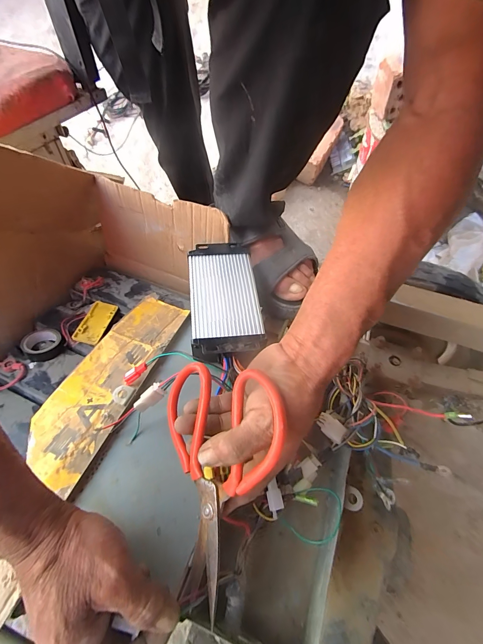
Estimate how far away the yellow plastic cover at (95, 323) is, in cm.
46.8
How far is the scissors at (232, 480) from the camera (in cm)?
25.2
